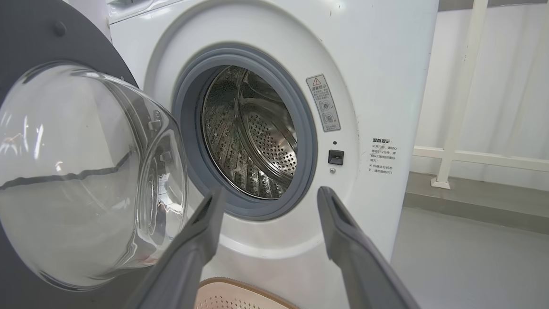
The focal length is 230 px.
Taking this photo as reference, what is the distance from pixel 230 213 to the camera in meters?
0.506

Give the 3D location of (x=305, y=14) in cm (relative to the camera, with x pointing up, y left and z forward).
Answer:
(17.4, -3.8, 29.0)

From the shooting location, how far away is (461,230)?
0.898 meters

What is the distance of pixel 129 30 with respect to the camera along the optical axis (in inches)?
17.57

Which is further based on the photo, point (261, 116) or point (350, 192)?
point (261, 116)

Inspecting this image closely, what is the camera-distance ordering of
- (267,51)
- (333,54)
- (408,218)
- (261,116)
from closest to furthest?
1. (333,54)
2. (267,51)
3. (261,116)
4. (408,218)

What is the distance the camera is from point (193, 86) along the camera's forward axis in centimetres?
45.2

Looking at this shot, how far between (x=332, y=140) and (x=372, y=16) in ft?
0.526

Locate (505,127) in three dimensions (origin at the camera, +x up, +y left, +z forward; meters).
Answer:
(0.110, -0.935, 0.952)

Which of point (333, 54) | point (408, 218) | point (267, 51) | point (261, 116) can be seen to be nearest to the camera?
point (333, 54)

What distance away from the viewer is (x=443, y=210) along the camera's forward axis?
991 mm

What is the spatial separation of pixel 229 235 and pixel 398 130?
0.408 meters

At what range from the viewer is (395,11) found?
0.248m

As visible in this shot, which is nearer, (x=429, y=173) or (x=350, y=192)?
(x=350, y=192)

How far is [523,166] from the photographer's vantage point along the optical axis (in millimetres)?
923

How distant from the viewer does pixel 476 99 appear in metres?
0.970

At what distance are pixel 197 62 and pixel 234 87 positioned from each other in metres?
0.307

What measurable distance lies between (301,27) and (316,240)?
1.073 feet

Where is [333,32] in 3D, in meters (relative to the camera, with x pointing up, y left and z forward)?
(0.147, -0.070, 0.283)

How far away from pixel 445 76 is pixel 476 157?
1.195ft

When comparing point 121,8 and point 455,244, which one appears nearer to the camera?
point 121,8

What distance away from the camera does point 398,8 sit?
246 mm

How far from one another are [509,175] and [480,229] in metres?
0.335
